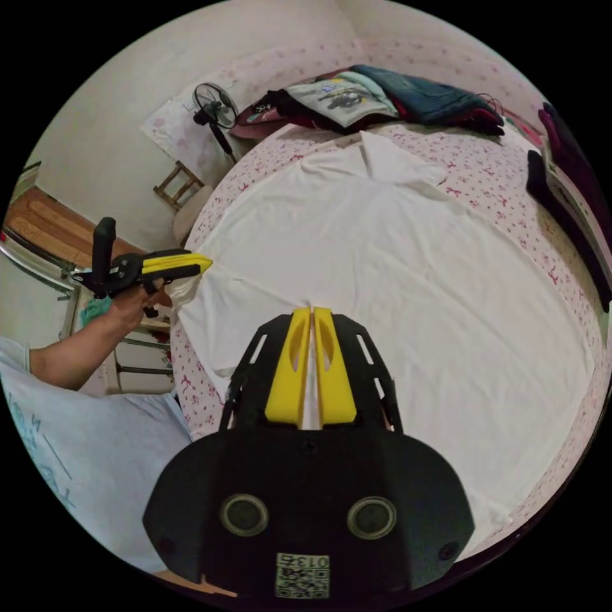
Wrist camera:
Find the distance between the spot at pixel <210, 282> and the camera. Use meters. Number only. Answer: 0.252
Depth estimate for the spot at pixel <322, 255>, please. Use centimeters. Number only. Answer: 19.8
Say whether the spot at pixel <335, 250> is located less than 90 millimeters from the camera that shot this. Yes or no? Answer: no
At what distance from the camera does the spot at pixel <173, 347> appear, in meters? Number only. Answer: 0.257
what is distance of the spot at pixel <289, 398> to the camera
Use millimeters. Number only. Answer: 65
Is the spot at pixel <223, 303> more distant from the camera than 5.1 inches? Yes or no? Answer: yes
